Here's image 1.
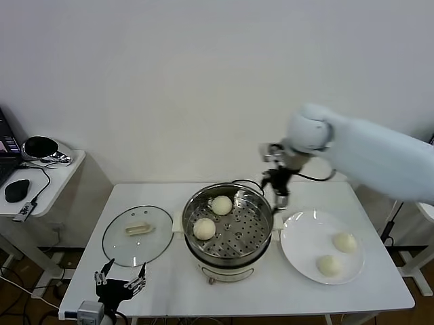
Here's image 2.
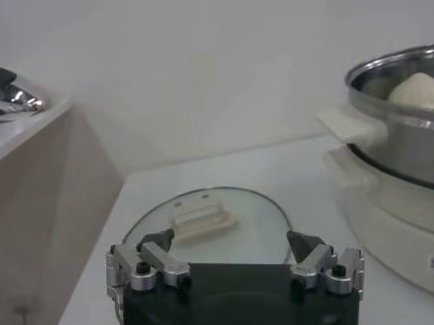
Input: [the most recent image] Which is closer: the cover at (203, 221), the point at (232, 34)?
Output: cover at (203, 221)
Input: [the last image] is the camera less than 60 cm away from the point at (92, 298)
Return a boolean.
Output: True
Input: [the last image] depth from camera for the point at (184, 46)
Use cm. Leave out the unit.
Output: 60.5
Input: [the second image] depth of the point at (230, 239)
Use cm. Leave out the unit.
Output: 46.4
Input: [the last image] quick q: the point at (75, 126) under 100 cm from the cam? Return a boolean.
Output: True
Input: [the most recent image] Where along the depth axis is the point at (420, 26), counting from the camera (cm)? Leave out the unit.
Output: 58.9
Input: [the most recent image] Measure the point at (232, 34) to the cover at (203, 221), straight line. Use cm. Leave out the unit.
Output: 37.8
